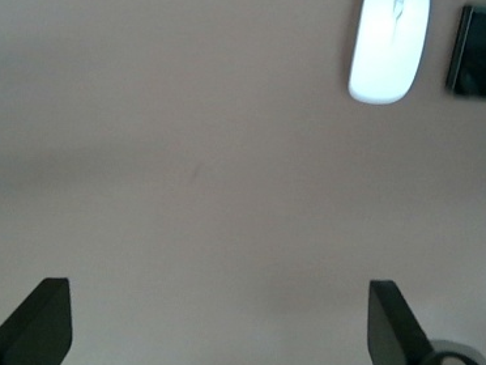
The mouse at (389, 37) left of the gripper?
No.
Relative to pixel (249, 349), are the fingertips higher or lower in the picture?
In the picture, the fingertips appear higher than pixel (249, 349).
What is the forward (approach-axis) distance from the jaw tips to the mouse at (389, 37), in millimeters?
I'd say 273 millimeters.
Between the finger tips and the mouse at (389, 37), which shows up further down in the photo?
In the photo, the finger tips appear further down.
